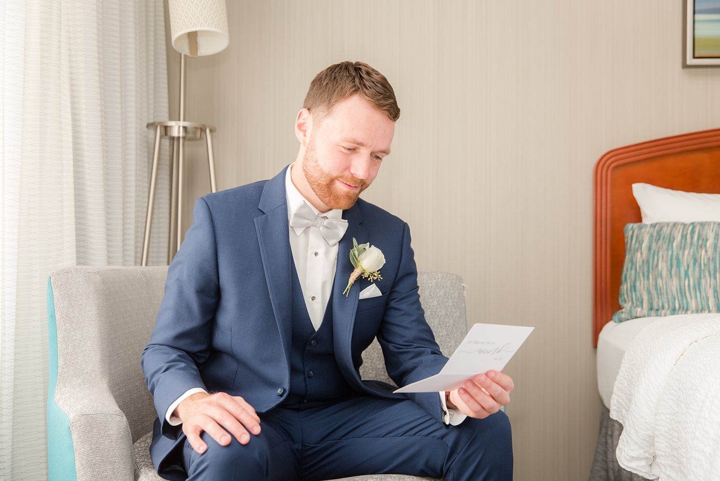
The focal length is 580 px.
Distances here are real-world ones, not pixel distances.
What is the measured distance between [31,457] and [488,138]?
2.28 metres

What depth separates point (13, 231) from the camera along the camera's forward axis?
71.3 inches

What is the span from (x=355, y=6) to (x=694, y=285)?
198 cm

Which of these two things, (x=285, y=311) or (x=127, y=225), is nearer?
(x=285, y=311)

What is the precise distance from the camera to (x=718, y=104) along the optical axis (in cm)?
282

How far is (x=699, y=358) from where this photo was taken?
173 cm

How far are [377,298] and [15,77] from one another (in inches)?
52.9

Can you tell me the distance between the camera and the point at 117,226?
2365mm

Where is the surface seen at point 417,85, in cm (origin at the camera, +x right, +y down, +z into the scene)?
(28, -75, 281)

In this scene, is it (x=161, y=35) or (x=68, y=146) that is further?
(x=161, y=35)

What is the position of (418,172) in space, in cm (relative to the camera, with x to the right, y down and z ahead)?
(29, -33, 282)

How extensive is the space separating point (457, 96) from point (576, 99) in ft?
1.87

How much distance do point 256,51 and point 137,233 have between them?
3.44 feet

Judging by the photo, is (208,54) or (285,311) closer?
(285,311)

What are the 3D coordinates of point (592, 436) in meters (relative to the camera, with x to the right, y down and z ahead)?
(1.11, 0.94, 2.79)

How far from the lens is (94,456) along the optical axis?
1.23m

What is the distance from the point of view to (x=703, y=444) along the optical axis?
156 cm

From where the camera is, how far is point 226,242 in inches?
56.5

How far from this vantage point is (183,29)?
2291mm

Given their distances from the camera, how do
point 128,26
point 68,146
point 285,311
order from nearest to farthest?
point 285,311 → point 68,146 → point 128,26

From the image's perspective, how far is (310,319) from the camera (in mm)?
1475

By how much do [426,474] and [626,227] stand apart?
177 cm

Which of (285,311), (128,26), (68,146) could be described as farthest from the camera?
(128,26)
